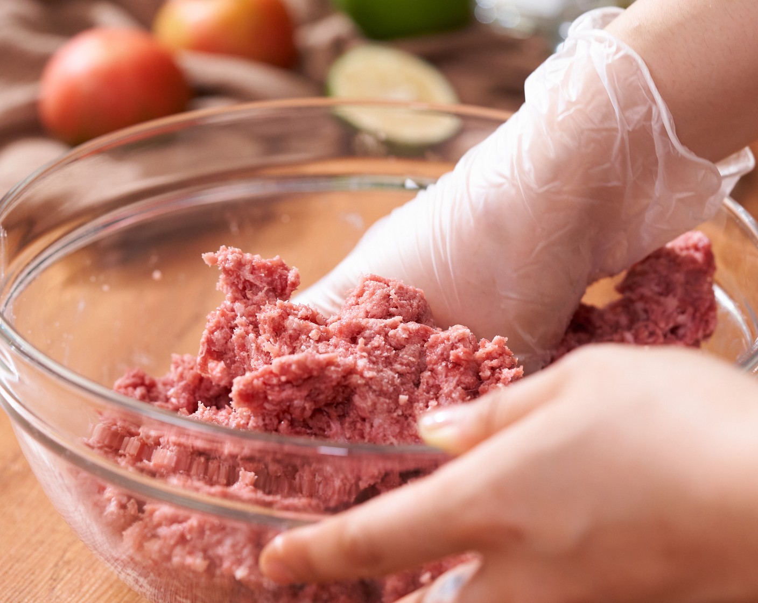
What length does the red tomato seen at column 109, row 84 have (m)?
0.070 m

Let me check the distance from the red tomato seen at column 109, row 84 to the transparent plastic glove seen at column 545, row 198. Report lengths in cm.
30.7 cm

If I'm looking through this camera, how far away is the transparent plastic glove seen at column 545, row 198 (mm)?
357 mm

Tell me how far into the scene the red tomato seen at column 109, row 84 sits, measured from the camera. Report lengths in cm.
59.3 cm

